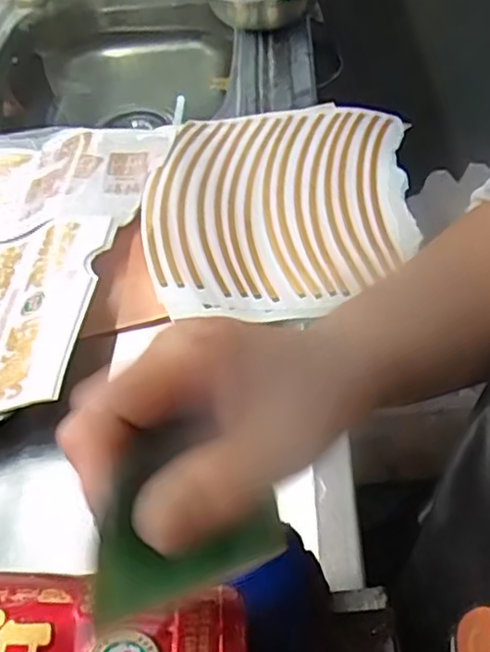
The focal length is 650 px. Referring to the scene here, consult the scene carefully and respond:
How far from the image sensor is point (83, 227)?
51.9cm

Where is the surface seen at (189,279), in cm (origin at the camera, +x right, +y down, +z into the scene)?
(-3.8, -3.2, 46.3)

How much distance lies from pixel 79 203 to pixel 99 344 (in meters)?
0.135

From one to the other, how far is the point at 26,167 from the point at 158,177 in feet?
0.484

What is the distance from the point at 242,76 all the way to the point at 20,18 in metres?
0.422

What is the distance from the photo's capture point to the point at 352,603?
0.918ft

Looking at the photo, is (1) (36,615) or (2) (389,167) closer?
(1) (36,615)

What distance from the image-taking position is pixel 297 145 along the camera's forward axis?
574 millimetres

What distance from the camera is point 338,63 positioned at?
224.6 centimetres

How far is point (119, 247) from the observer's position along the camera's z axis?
0.511 m

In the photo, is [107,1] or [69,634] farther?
[107,1]

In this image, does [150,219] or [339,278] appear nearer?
[339,278]

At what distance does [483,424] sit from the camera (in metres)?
0.275

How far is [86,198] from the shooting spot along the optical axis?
1.801ft

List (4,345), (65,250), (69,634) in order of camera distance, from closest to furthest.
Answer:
1. (69,634)
2. (4,345)
3. (65,250)

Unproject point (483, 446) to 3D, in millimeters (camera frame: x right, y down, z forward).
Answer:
(104, 52, 275)

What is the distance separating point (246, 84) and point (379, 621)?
545 mm

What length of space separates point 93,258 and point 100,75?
0.521 meters

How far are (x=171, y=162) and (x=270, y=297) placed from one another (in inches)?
7.10

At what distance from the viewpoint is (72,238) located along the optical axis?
20.05 inches

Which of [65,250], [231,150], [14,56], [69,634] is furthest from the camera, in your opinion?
[14,56]

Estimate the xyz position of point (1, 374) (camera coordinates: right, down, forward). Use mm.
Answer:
(-155, 32, 430)

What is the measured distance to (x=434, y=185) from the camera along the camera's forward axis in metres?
1.110
